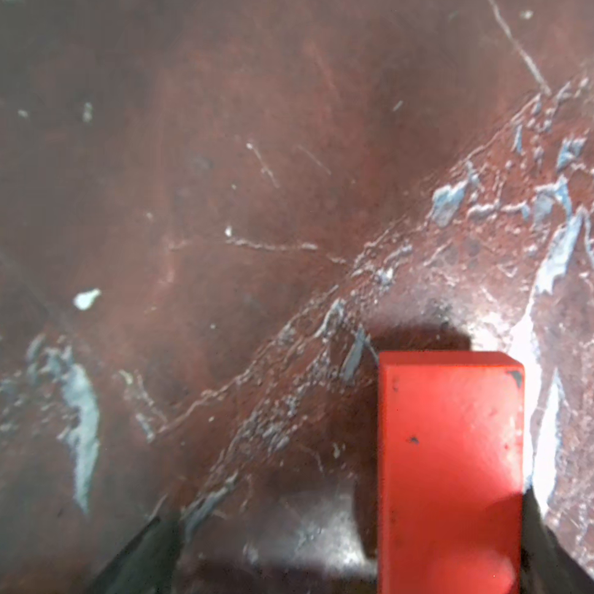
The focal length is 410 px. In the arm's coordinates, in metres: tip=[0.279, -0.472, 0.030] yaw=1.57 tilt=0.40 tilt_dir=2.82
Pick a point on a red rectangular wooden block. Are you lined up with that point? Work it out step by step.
Red rectangular wooden block: pixel (449, 474)
Spot straight below the gripper: (334, 504)
Error right in the image ≈ 0.021 m
Error up in the image ≈ 0.017 m
Image right, in the arm's axes = (cos(yaw), sin(yaw)) = (cos(1.57), sin(1.57)) = (0.001, 1.000)
Image up, in the arm's axes = (-sin(yaw), cos(yaw)) = (-1.000, 0.001)
Move = error right · image right + error up · image up = 0.021 · (0.001, 1.000) + 0.017 · (-1.000, 0.001) = (-0.017, 0.021) m
New position = tip + move = (0.279, -0.472) + (-0.017, 0.021) = (0.262, -0.451) m
Distance to move = √((-0.017)² + 0.021²) = 0.027 m
Lined up (within 0.02 m)? 0.027 ≥ 0.02, so no
